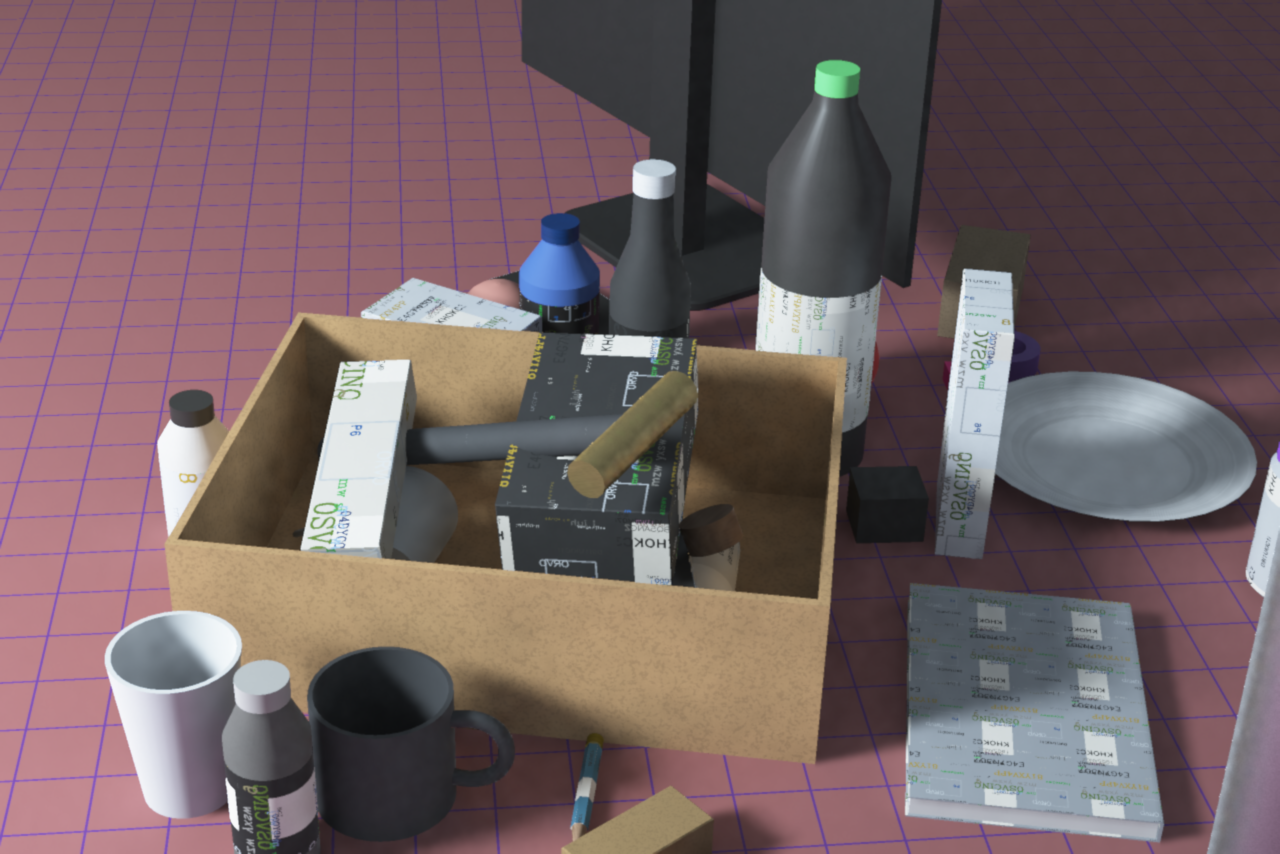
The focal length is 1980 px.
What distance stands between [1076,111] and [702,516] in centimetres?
103.6

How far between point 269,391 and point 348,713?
0.904ft

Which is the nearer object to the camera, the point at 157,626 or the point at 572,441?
the point at 157,626

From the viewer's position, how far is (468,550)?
1397 mm

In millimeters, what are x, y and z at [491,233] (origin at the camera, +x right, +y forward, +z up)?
(-138, 1840, 180)

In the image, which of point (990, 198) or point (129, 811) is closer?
point (129, 811)

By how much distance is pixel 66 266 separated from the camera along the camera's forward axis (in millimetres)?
1760

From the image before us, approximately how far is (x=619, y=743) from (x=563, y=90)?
1080 millimetres

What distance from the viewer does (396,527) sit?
130.7cm

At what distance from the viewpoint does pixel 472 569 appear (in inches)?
46.32

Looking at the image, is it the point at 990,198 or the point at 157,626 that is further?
the point at 990,198

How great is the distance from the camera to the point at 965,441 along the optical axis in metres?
1.361

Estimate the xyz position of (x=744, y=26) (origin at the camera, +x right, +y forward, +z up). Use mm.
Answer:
(88, 1658, 336)

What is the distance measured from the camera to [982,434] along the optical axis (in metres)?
1.356

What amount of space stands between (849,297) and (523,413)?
267mm

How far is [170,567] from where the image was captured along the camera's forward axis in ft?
3.934

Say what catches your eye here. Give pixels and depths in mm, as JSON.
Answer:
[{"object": "box", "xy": [974, 412], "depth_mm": 1348}, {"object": "pencil", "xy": [587, 785], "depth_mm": 1180}]

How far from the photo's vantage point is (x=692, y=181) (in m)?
1.756
